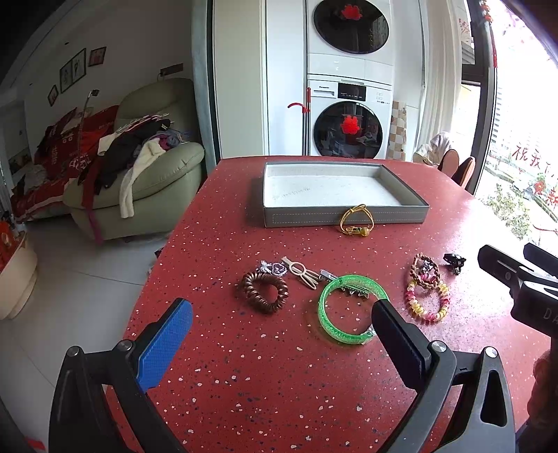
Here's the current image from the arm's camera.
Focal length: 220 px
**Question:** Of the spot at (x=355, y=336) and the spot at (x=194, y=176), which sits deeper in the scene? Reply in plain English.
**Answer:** I'd go with the spot at (x=194, y=176).

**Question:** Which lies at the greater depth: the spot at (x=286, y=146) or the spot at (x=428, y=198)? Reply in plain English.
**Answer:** That would be the spot at (x=286, y=146).

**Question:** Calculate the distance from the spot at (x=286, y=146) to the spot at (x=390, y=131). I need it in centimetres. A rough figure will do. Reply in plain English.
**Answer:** It's about 79 cm.

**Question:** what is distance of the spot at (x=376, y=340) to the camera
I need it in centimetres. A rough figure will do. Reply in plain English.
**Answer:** I'd say 18 cm.

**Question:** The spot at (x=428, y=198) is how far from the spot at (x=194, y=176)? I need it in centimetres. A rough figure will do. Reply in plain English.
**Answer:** Close to 106 cm.

